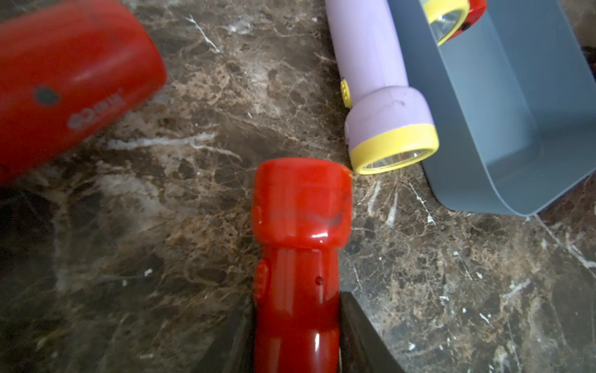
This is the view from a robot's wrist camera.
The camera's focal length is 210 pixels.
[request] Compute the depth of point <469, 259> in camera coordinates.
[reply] Point <469, 259> sits about 15.8 cm away.
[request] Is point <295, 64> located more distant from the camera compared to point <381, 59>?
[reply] yes
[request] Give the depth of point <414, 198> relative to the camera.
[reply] 15.2 cm.
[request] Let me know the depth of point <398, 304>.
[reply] It's roughly 13.3 cm from the lens.
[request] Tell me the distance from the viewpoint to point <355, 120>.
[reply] Estimated at 11.3 cm.
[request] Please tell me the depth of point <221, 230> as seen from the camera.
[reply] It's about 10.8 cm away.
